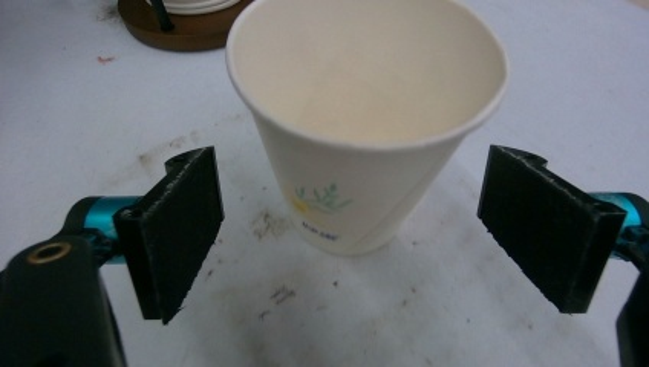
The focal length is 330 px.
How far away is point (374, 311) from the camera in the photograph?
0.409 feet

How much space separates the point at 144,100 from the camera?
18.6 centimetres

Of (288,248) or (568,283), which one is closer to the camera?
(568,283)

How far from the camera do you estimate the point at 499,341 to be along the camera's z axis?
0.391 ft

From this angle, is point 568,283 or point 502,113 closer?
point 568,283

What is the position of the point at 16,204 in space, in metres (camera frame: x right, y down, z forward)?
(-0.138, 0.010, 0.148)

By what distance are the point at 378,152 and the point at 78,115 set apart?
0.607 feet

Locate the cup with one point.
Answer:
(368, 121)

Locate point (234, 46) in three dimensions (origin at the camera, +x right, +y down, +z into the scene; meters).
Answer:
(-0.022, -0.034, 0.083)

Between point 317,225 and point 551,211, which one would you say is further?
point 317,225

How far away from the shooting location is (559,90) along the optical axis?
0.197m

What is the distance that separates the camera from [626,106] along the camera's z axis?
0.624 feet

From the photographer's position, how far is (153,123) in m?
0.177

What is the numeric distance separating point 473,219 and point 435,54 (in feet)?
0.254

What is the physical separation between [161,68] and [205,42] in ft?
0.104

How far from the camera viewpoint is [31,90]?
18.9 cm

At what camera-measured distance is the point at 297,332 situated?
0.393 feet

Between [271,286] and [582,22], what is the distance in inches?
11.15
